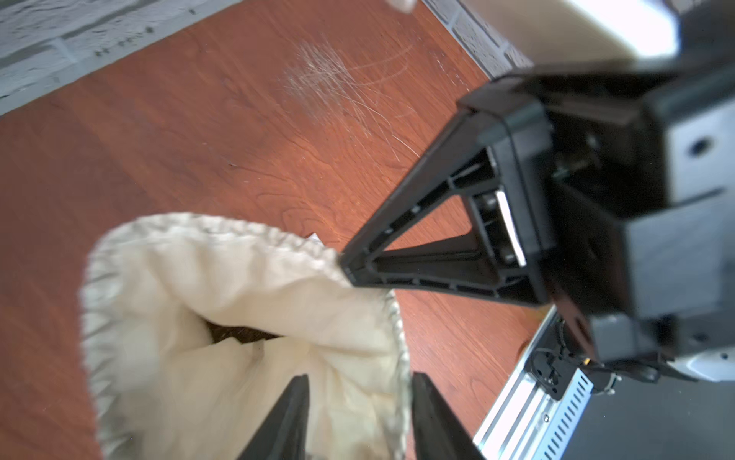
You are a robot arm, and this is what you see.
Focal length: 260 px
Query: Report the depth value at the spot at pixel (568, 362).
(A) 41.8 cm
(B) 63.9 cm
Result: (A) 41.8 cm
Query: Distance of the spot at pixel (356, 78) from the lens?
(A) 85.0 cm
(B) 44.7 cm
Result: (B) 44.7 cm
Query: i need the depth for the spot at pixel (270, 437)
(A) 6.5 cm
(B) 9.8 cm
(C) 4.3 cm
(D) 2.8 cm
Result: (A) 6.5 cm
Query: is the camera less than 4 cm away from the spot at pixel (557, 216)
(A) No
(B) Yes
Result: (A) No
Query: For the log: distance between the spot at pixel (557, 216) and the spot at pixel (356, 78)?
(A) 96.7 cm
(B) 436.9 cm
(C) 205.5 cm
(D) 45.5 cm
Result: (D) 45.5 cm
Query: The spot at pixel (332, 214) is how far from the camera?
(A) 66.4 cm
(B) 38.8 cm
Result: (B) 38.8 cm
